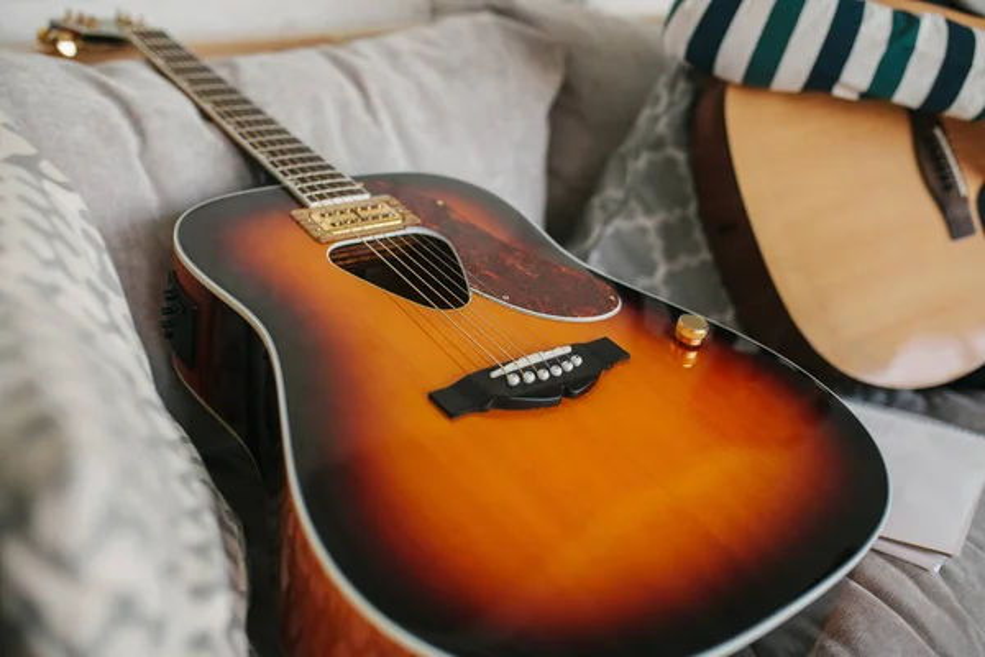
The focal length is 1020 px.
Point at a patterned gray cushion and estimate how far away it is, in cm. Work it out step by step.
Position in the image: (654, 209)
Edge pixels: (657, 78), (664, 298)
Size in pixels = √((664 − 657)² + (298 − 78)²) = 220 px
True size ≈ 20.5 cm
Depth = focal length × true size ÷ size in pixels = 1020 × 20.5 ÷ 220 = 95.0 cm
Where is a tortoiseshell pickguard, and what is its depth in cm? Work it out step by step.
Position in the image: (504, 252)
Edge pixels: (373, 176), (609, 314)
Size in pixels = √((609 − 373)² + (314 − 176)²) = 273 px
True size ≈ 20.1 cm
Depth = focal length × true size ÷ size in pixels = 1020 × 20.1 ÷ 273 = 75.1 cm
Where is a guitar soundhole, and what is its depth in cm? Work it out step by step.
Position in the image: (407, 268)
Edge pixels: (334, 248), (467, 284)
Size in pixels = √((467 − 334)² + (284 − 248)²) = 138 px
True size ≈ 9.9 cm
Depth = focal length × true size ÷ size in pixels = 1020 × 9.9 ÷ 138 = 73.2 cm
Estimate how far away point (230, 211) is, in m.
0.744
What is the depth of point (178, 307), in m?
0.705
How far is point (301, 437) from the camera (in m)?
0.571
